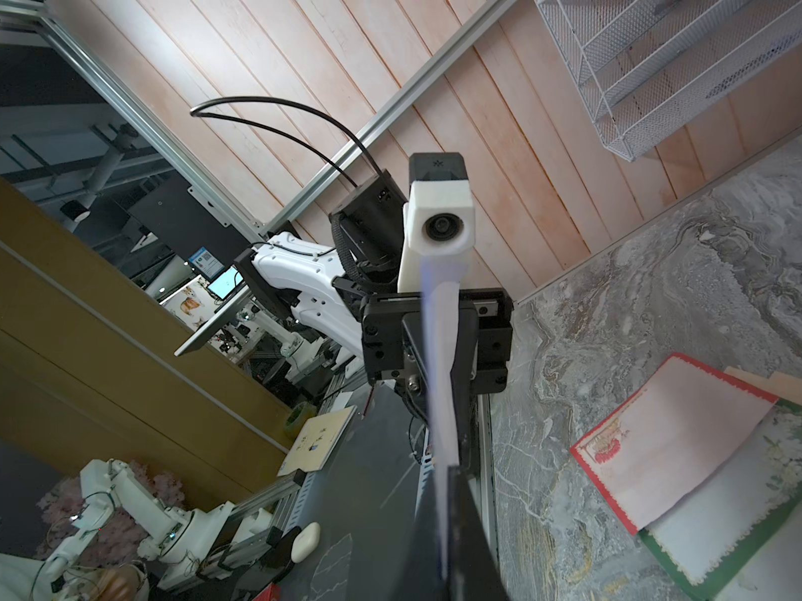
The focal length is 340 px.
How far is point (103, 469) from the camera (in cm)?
68.8
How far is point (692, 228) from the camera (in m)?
0.54
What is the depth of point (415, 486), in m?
0.55
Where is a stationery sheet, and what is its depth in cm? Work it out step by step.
Pixel: (666, 439)
Edge pixels: (603, 495), (731, 377)
Size in pixels = √((731 - 603)² + (495 - 377)²) = 174 px
Actual size ≈ 17.7 cm
Depth = focal length · actual size / size in pixels = 340 · 17.7 / 174 = 34.6 cm
